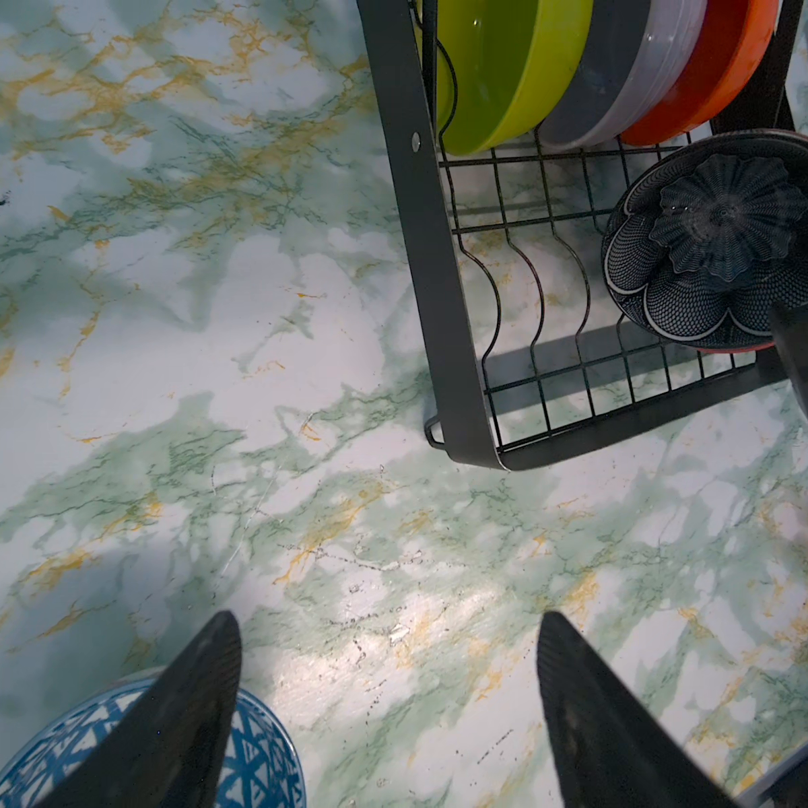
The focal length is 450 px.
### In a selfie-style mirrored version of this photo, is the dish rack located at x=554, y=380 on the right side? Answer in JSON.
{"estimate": "no"}

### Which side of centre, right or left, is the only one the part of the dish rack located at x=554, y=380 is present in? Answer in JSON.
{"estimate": "right"}

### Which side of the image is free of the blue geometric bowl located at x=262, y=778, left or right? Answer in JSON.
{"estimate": "right"}

